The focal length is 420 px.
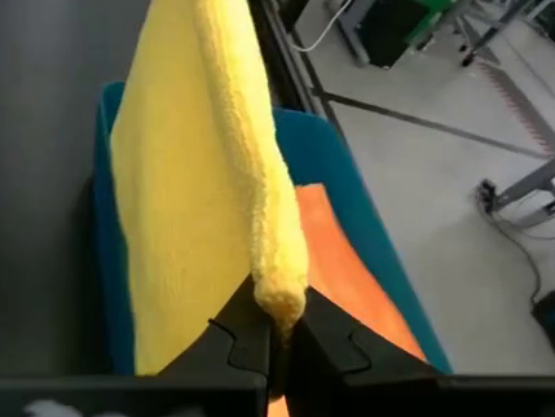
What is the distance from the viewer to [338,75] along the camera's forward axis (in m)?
2.58

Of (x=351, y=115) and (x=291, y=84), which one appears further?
(x=351, y=115)

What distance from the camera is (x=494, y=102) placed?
11.912ft

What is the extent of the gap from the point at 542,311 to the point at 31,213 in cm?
245.8

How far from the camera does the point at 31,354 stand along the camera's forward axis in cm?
20.0

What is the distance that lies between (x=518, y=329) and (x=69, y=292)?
2249 mm

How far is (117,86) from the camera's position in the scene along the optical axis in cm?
24.2

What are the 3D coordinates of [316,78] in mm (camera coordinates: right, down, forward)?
(213, -738, 2431)

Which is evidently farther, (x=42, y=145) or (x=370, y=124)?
(x=370, y=124)

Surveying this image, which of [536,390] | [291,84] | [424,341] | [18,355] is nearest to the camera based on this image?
[536,390]

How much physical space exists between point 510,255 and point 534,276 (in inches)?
6.70

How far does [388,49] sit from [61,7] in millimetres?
2811

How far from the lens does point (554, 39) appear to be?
4.81 meters

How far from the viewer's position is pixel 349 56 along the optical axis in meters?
2.80

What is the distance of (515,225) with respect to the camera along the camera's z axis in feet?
8.59

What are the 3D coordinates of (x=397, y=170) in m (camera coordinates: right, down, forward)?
(0.630, -0.201, 2.311)

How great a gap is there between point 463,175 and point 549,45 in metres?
3.25

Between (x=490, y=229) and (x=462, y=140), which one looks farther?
(x=462, y=140)

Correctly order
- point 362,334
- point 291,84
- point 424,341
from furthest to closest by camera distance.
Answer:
point 291,84 > point 424,341 > point 362,334

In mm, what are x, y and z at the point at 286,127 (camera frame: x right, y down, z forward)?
(6, -63, 329)

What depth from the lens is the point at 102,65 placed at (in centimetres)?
34.3

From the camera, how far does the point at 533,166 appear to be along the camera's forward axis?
327.0cm

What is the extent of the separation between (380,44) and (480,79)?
142.6 centimetres
